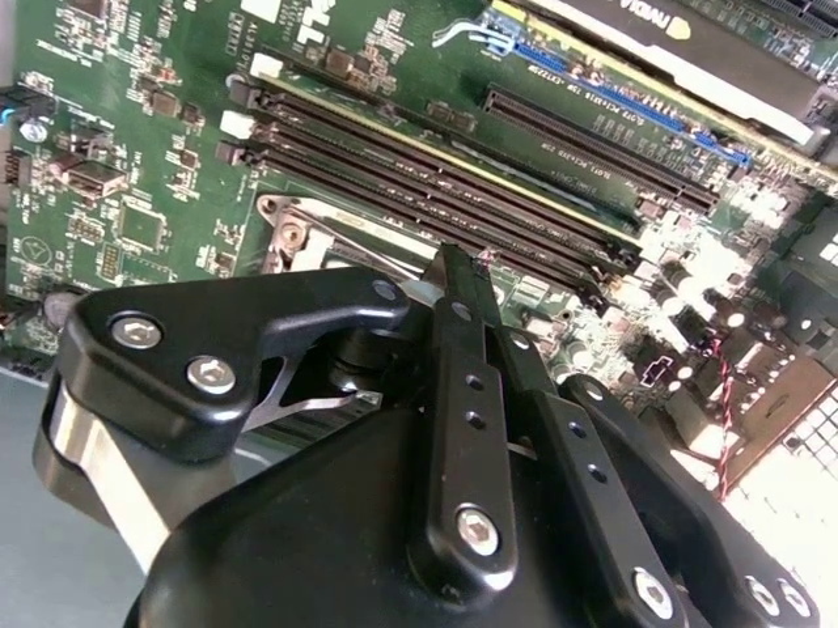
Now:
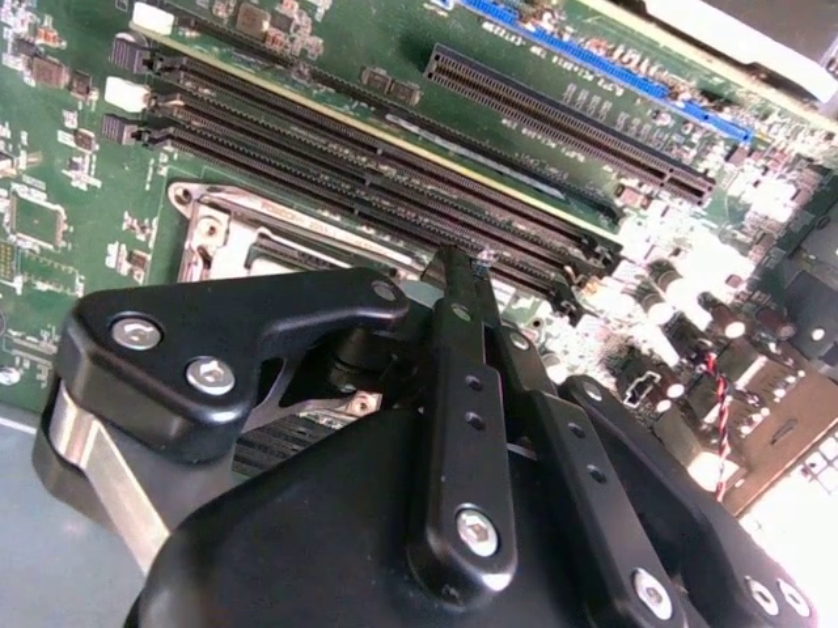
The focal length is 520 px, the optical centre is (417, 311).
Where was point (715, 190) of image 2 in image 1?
[719, 202]
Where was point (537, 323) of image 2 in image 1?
[566, 315]
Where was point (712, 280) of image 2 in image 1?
[717, 278]
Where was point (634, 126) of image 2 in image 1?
[652, 149]
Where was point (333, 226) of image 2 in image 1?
[395, 232]
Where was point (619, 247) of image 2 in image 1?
[639, 250]
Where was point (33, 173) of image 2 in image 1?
[142, 187]
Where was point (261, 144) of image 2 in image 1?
[341, 164]
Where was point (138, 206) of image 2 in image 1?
[229, 214]
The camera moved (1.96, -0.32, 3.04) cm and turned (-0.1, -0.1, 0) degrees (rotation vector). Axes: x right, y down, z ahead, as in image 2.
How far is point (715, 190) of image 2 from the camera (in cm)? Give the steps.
Same point in image 1: (719, 202)
Lens distortion: small
Without the rotation = (719, 202) rotated by (0.1, 0.1, 0) degrees = (720, 201)
Disparity in y = 201 - 190 = 11 px
Pixels from centre = 201 - 311 = -110 px
Depth = (focal length × move down - pixels from centre × move ahead) / disparity = (520 × (-0.32) - (-110) × 3.04) / 11 = (-166.4 - (-334.4)) / 11 = 168 / 11 = 15.3 cm
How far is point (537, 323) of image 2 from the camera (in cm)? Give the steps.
Same point in image 1: (566, 315)
Lens distortion: small
Without the rotation = (566, 315) rotated by (0.1, 0.1, 0) degrees = (567, 314)
Disparity in x = 567 - 537 = 30 px
Pixels from centre = 567 - 417 = 150 px
Depth = (focal length × move right - pixels from centre × move ahead) / disparity = (520 × 1.96 - 150 × 3.04) / 30 = (1019.2 - 456) / 30 = 563.2 / 30 = 18.8 cm
